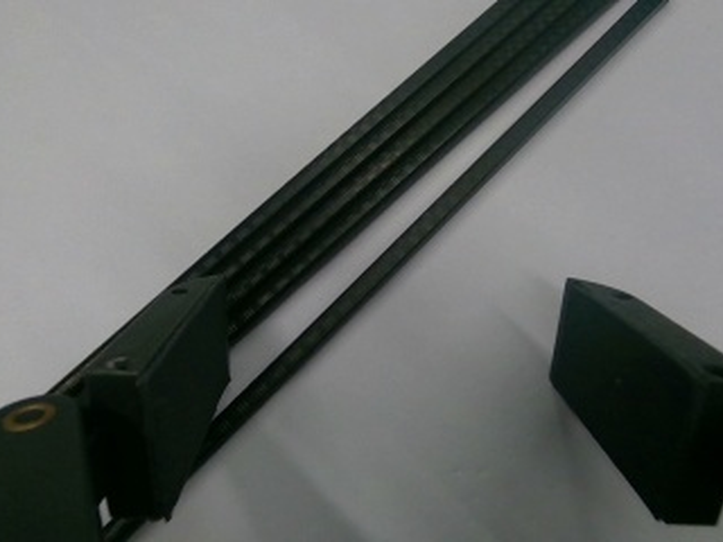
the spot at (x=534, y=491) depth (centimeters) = 9.8
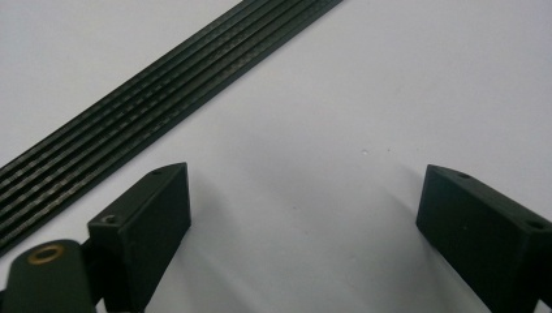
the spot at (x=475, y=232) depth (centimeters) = 6.7
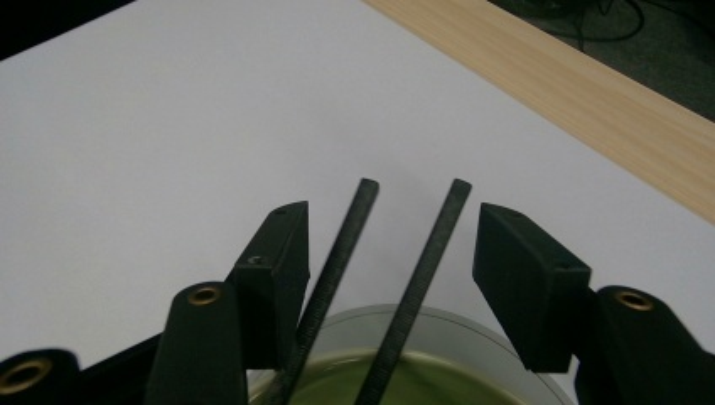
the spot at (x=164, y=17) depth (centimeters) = 28.8
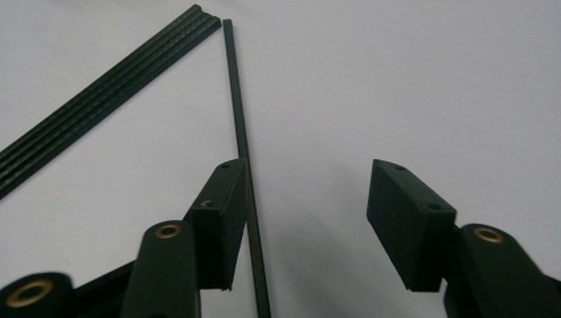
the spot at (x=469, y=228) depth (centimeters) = 6.7
